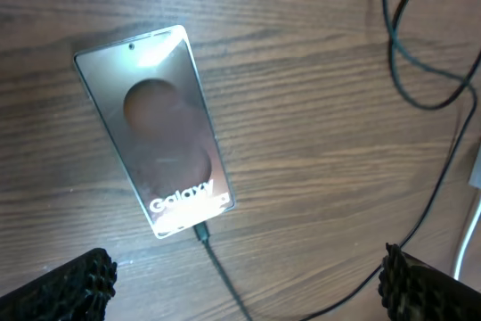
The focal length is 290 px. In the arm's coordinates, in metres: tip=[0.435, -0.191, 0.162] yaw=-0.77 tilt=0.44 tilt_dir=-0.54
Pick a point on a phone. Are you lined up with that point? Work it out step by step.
Phone: at (137, 71)
Going straight down, the gripper lands at: (165, 136)
Gap right in the image ≈ -0.015 m
Gap up in the image ≈ 0.050 m
Image right, in the arm's axes = (cos(yaw), sin(yaw)) = (cos(-0.77), sin(-0.77)) = (0.718, -0.696)
Image up, in the arm's axes = (-sin(yaw), cos(yaw)) = (0.696, 0.718)
Move = gap right · image right + gap up · image up = -0.015 · (0.718, -0.696) + 0.050 · (0.696, 0.718) = (0.024, 0.046) m
Target = tip + move = (0.435, -0.191) + (0.024, 0.046) = (0.459, -0.145) m
Length of the move = √(0.024² + 0.046²) = 0.052 m
Lined up (within 0.02 m)? 0.052 ≥ 0.02, so no
